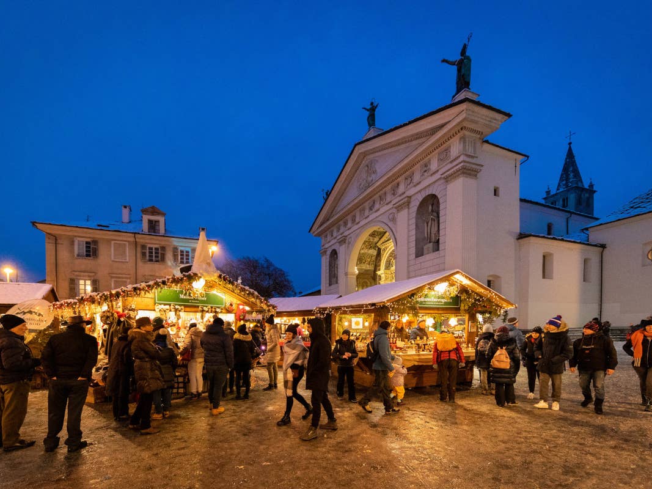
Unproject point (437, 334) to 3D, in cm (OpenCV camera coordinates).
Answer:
(277, 226, 902)

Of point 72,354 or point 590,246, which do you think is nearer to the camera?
point 72,354

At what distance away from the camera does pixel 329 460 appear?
472 centimetres

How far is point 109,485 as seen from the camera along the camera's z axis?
3.99 m

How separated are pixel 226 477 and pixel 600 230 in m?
24.9

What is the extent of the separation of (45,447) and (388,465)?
185 inches

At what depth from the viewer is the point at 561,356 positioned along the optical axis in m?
7.14

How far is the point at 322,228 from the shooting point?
33.6 metres

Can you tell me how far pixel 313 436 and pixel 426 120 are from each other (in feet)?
58.1

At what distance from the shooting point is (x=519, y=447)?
5345mm

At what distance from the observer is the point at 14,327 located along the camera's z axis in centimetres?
487

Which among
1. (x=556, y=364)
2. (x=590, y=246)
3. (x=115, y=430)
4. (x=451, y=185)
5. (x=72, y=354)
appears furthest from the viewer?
(x=590, y=246)

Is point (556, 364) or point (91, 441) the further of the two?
point (556, 364)

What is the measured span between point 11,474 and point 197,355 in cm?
397

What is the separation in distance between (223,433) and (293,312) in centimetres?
1437

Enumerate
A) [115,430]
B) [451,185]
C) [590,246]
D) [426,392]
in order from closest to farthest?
[115,430]
[426,392]
[451,185]
[590,246]

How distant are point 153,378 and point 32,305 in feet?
18.7

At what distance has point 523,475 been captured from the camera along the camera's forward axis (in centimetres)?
447

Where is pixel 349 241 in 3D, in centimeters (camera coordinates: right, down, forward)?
(181, -21, 2837)

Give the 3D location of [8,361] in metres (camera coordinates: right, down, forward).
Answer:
(-4.26, 1.57, 4.62)

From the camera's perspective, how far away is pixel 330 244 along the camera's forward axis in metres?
32.3

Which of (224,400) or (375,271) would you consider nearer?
(224,400)

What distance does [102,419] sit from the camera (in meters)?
6.32
